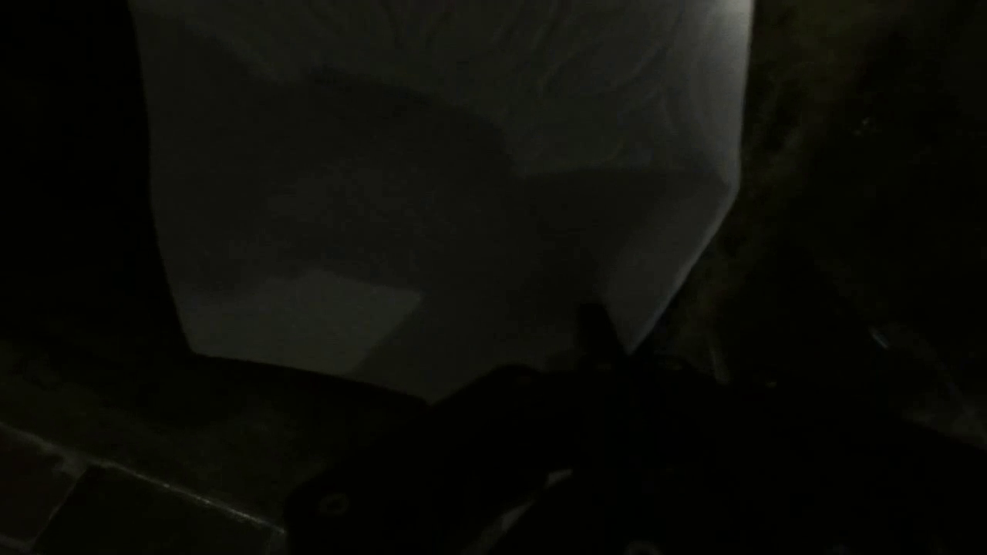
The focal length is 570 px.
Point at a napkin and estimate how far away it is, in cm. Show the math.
Location: (440, 209)
Edge pixels: (150, 199), (733, 199)
Apparent span = 733 - 150 = 583 px
Actual span ≈ 15.9 cm
Depth = focal length * actual span / apparent span = 570 * 15.9 / 583 = 15.5 cm
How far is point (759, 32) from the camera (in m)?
0.12
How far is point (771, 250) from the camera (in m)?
0.15
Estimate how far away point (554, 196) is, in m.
0.15
